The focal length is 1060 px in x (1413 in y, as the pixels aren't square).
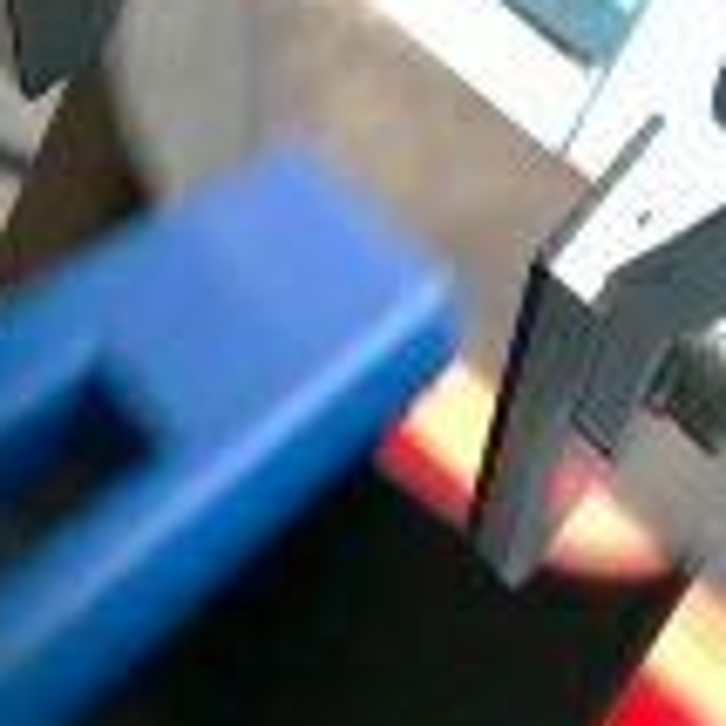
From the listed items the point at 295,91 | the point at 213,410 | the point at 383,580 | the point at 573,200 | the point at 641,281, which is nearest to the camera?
the point at 641,281

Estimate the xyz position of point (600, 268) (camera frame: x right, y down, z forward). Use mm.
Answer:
(24, -7, 114)

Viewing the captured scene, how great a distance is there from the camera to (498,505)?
0.454 feet

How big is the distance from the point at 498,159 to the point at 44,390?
1.707ft

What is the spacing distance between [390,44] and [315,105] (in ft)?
0.172

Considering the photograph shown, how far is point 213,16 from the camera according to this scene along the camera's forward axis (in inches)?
24.28

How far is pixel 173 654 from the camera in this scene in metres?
0.168

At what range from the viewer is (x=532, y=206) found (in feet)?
2.029

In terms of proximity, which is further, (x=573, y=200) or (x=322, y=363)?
(x=573, y=200)

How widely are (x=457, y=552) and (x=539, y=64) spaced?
7.946 feet

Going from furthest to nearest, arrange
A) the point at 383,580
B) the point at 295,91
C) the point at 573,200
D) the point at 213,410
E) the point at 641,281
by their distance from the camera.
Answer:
1. the point at 295,91
2. the point at 573,200
3. the point at 383,580
4. the point at 213,410
5. the point at 641,281

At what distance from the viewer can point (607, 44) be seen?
2800mm

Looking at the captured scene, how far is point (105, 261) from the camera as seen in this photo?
144 mm

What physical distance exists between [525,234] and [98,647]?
52.2cm

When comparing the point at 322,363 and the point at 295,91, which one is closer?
the point at 322,363

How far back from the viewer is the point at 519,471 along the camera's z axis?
132 millimetres

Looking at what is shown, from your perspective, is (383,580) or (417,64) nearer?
(383,580)

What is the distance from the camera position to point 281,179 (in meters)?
0.164

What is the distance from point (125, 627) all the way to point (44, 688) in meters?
0.011

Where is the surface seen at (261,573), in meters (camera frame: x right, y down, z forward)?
(-0.016, 0.025, 0.163)

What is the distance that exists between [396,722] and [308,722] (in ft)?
0.046

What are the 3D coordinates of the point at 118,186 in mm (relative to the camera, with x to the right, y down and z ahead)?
(-42, -23, 179)

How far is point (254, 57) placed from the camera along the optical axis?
2.181 ft
